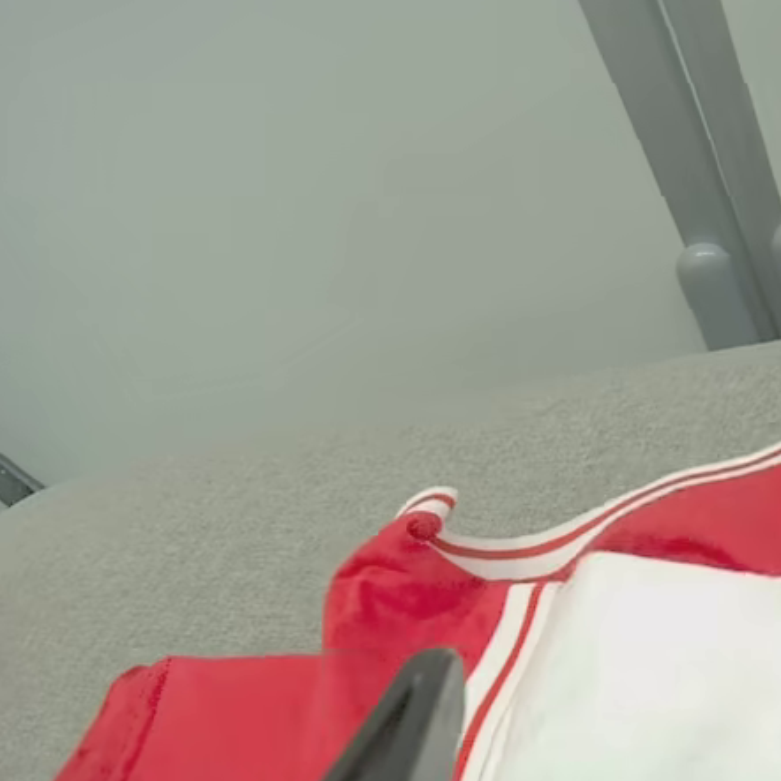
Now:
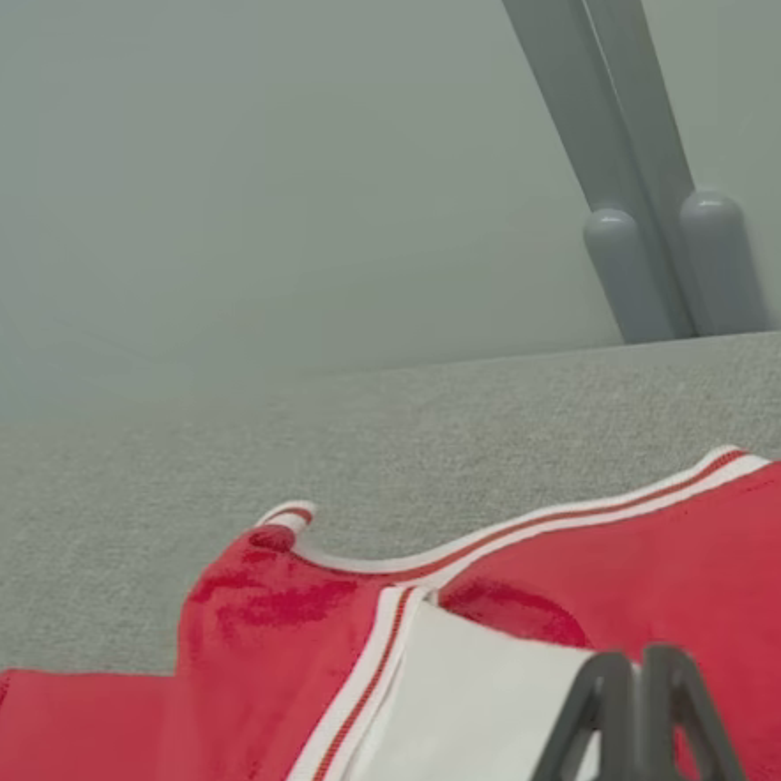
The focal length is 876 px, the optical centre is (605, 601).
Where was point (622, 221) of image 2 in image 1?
[715, 254]
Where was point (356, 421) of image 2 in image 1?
[480, 427]
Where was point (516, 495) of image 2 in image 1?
[641, 476]
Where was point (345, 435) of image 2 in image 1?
[471, 439]
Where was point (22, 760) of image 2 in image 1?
[180, 736]
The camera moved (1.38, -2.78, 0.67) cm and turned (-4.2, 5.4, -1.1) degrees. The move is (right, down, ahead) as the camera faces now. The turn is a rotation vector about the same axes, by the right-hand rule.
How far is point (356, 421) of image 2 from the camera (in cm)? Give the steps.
Match in image 1: (480, 427)
Lens distortion: small
Without the rotation = (480, 427) rotated by (4.2, -5.4, 1.1) degrees = (395, 352)
Shift in y = 352 - 421 = -69 px
Pixels from centre = 352 - 601 = -249 px
Depth = (focal length * move down - pixels from centre * move ahead) / shift = (876 * (-2.78) - (-249) * 0.67) / (-69) = (-2435.28 - (-166.83)) / (-69) = -2268.45 / (-69) = 32.9 cm
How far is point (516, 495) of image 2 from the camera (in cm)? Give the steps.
Match in image 1: (641, 476)
Lens distortion: small
Without the rotation = (641, 476) rotated by (4.2, -5.4, 1.1) degrees = (561, 409)
Shift in y = 409 - 495 = -86 px
Pixels from centre = 409 - 601 = -192 px
Depth = (focal length * move down - pixels from centre * move ahead) / shift = (876 * (-2.78) - (-192) * 0.67) / (-86) = (-2435.28 - (-128.64)) / (-86) = -2306.64 / (-86) = 26.8 cm
